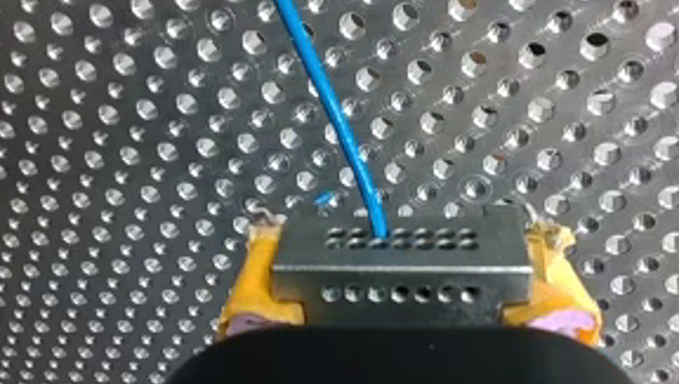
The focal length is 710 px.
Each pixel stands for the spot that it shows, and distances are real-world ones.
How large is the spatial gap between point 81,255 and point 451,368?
1.082 feet

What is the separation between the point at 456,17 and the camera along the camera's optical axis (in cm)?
23.9

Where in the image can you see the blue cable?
[307, 62]

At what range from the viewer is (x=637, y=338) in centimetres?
28.3

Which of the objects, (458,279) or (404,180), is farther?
(404,180)

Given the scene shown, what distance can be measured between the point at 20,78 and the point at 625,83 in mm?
253

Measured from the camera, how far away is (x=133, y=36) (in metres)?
0.293

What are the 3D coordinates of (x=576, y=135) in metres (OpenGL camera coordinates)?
(0.084, 0.020, -0.246)

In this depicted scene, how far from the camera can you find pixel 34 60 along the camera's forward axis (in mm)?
313

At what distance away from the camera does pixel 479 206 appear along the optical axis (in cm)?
27.6

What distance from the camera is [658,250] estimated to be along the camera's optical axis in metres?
0.258

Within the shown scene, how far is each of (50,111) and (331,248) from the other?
0.802 ft

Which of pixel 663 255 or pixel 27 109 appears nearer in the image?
pixel 663 255

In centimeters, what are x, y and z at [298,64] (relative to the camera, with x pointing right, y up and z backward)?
(-1.5, 4.7, -27.0)

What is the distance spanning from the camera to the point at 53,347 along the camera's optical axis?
43.5cm

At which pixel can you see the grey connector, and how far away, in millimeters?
(401,269), 114 millimeters

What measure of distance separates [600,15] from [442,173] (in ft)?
0.279

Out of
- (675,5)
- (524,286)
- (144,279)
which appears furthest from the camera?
(144,279)

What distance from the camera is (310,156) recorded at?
0.961 feet
